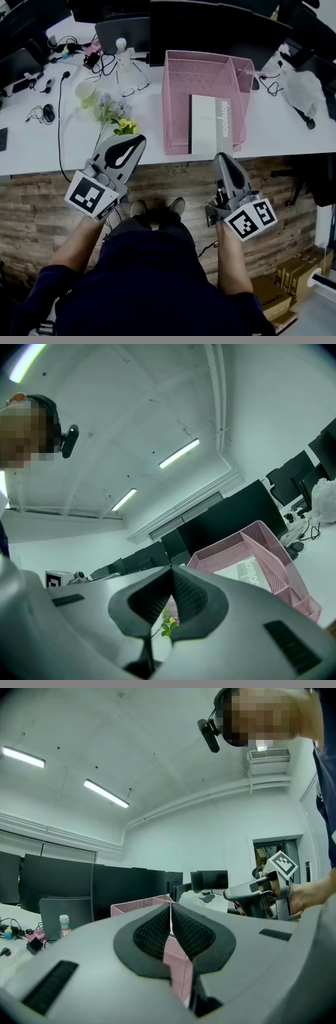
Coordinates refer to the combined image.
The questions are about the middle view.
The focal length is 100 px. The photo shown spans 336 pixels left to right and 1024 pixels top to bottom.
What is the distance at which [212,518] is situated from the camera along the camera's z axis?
470 mm

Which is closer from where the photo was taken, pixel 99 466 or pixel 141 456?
pixel 99 466

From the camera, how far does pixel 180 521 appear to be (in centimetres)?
369.8

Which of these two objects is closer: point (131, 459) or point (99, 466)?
point (99, 466)

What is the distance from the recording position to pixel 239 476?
9.180 feet

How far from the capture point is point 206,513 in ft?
1.591

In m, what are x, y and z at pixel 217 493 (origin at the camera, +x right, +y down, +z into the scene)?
(1.735, -0.667, 3.220)

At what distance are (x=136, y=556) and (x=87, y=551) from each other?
2611 mm

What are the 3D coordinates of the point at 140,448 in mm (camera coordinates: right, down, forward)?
(-690, -1570, 2206)

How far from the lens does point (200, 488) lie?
2.941m

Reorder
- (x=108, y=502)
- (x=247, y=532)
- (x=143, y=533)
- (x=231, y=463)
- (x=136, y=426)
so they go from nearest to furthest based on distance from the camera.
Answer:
(x=247, y=532), (x=136, y=426), (x=231, y=463), (x=108, y=502), (x=143, y=533)

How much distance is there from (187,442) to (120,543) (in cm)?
421.2

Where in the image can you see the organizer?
(279,557)

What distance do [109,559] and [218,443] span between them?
495.4 cm

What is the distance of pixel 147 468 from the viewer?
2891 millimetres

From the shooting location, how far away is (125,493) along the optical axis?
3385mm

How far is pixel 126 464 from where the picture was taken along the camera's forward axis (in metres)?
2.456

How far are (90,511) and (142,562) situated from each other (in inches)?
133.32
